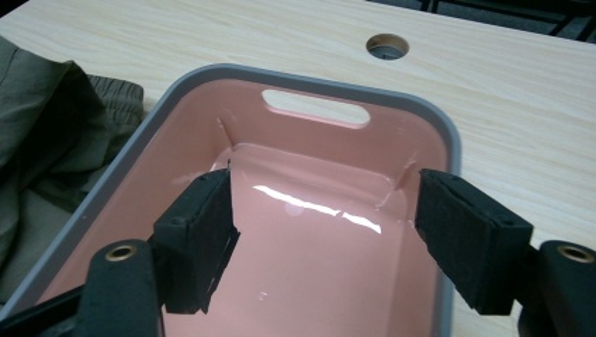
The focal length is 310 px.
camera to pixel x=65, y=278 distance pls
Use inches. Approximately 6.4 inches.
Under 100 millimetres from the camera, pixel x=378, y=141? no
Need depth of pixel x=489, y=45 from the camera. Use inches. Approximately 13.7 inches.
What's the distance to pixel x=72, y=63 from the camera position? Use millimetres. I'd estimate 200 millimetres.
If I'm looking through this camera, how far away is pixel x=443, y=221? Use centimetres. Around 8.6 centimetres.
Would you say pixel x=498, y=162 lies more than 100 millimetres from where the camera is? yes
